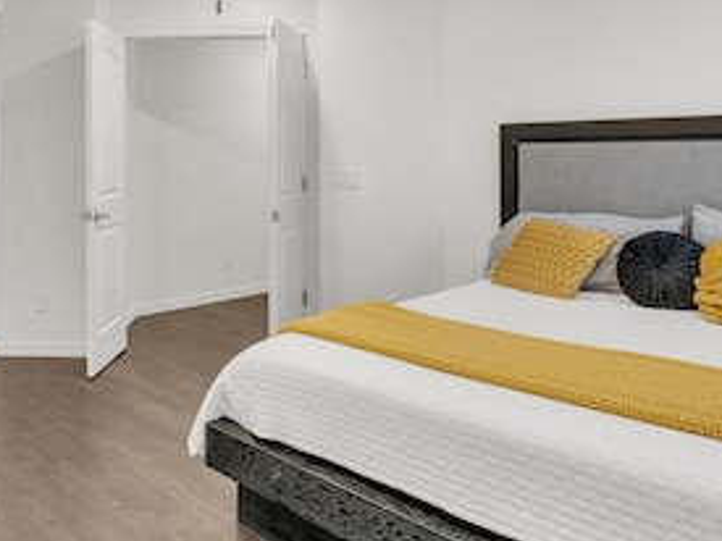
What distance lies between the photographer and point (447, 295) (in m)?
3.16

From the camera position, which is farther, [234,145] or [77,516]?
[234,145]

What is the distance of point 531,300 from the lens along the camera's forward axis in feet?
10.3

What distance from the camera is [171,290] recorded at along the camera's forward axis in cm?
566

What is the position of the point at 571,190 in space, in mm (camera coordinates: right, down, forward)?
(1090, -453, 3891)

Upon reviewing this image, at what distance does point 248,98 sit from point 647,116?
10.7 ft

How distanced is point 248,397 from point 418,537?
2.23ft

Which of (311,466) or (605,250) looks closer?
(311,466)

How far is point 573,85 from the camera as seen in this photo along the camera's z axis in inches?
153

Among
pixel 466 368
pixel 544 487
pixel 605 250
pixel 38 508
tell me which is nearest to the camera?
pixel 544 487

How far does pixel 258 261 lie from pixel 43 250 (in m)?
2.38

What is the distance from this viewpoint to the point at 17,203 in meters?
4.15

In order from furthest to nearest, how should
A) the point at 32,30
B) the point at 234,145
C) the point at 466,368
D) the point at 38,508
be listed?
the point at 234,145 > the point at 32,30 > the point at 38,508 > the point at 466,368

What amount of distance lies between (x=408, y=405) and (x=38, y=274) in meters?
3.12

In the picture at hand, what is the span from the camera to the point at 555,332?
8.68 feet

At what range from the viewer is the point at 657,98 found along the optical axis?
3651mm

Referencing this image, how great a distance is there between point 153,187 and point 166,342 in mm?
1342

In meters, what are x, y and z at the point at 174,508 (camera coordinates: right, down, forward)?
(-0.68, 0.83, 2.58)

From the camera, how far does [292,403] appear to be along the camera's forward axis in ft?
7.38

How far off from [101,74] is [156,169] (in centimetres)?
159

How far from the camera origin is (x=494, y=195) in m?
4.22

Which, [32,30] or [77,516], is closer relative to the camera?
[77,516]

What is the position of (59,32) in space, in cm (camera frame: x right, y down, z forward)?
(-191, -149, 401)
